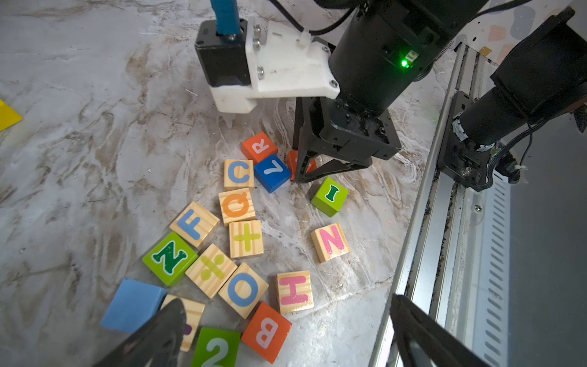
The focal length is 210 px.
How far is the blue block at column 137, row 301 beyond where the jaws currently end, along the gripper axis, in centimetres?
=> 3.7
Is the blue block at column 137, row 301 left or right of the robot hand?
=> left
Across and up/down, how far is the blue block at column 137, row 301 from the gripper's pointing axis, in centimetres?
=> left by 11.1 / down by 4.7
